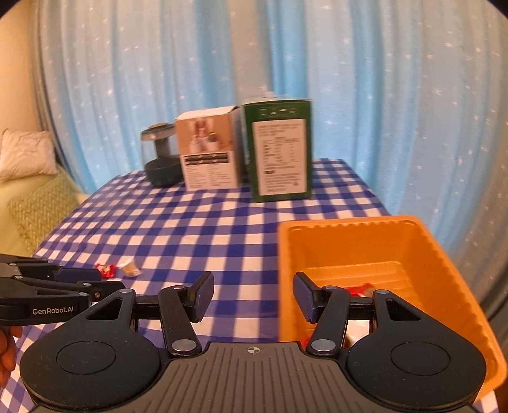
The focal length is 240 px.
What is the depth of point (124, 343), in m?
0.053
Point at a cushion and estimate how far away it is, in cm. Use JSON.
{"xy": [55, 195], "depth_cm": 94.8}
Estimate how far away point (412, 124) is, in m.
0.578
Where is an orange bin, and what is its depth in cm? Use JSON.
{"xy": [394, 254], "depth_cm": 30.9}
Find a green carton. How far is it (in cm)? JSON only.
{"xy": [279, 135], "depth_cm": 41.8}
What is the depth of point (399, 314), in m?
0.071
